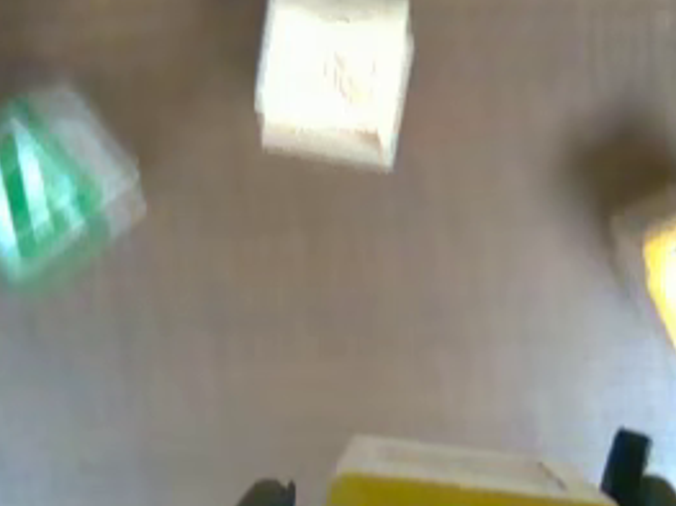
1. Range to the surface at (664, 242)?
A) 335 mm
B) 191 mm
B
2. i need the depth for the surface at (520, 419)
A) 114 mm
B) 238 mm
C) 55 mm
B
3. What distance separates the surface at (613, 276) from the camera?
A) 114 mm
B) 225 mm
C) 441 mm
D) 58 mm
B
